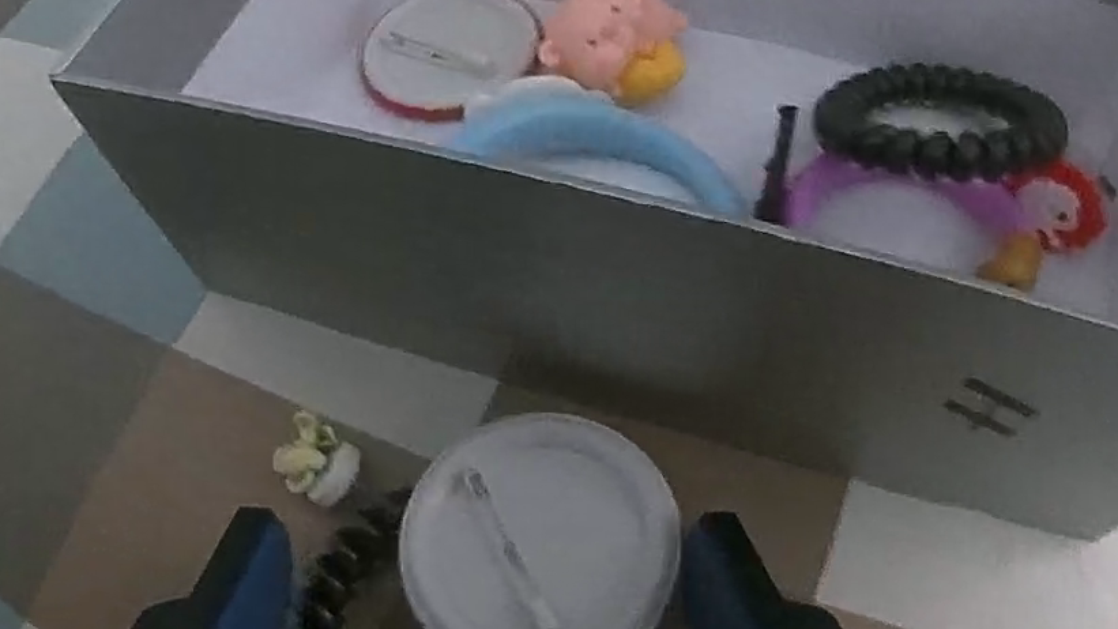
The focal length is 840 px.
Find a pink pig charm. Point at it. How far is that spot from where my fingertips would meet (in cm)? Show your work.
Where the fingertips would meet: pixel (498, 540), depth ≈ 12.9 cm
Pink pig charm: pixel (612, 21), depth ≈ 15.5 cm
Forward = object depth − fingertip depth = 15.5 − 12.9 = 2.6 cm
Right of the fingertips ≈ 2.2 cm
Down from the fingertips ≈ -9.2 cm
Total distance = √(forward² + right² + down²) = √(2.6² + 2.2² + (-9.2)²) = 9.8 cm
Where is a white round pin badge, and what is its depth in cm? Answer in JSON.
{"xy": [538, 545], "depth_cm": 12.0}
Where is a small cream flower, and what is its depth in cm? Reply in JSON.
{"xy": [317, 456], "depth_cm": 13.6}
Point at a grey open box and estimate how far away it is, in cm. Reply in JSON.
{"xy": [903, 345], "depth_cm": 9.0}
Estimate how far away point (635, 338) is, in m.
0.11
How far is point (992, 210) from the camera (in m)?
0.14
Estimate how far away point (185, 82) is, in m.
0.14
